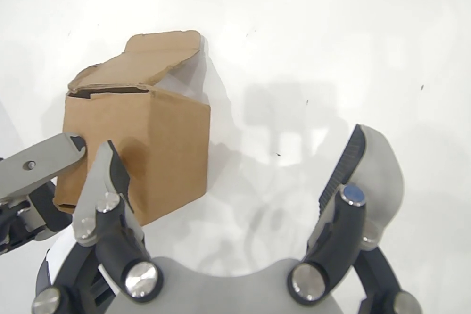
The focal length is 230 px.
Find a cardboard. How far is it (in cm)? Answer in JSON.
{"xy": [157, 130], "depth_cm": 13.9}
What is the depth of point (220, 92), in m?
0.203
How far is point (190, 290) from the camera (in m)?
0.056
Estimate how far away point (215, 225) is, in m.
0.200
